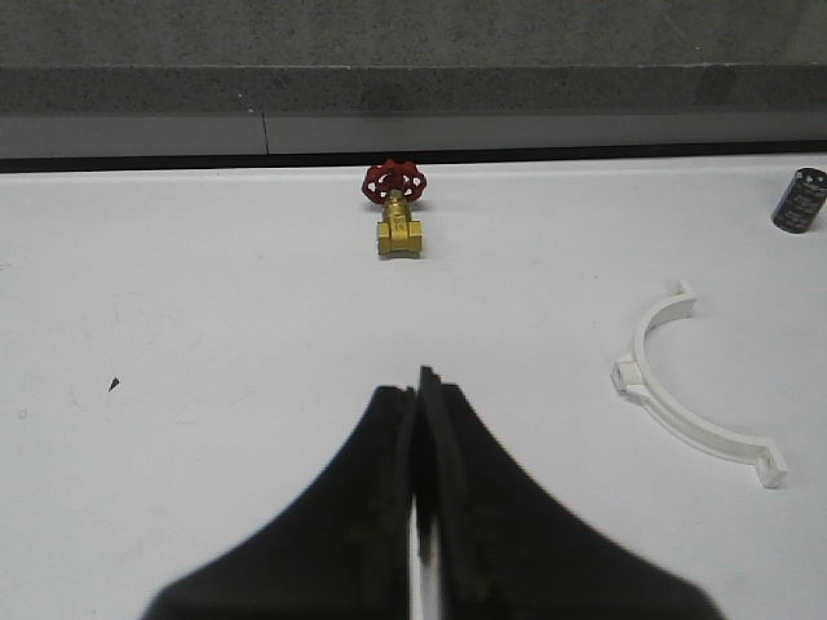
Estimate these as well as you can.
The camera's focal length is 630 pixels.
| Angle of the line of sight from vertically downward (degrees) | 43 |
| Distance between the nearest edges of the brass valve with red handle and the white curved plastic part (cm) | 16.3 |
